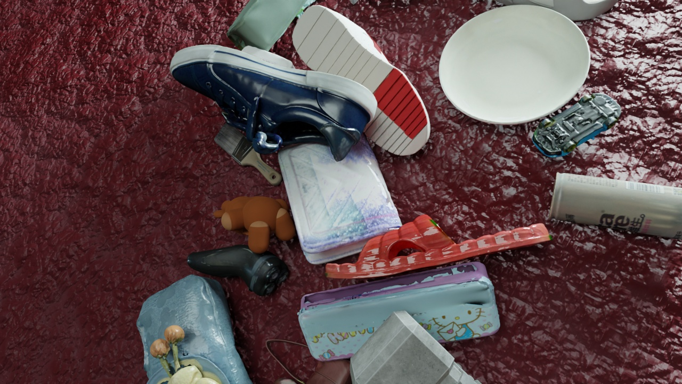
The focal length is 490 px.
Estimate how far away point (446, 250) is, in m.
0.521
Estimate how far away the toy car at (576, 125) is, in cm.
58.3
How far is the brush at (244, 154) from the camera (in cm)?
73.2
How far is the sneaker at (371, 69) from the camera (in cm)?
67.2
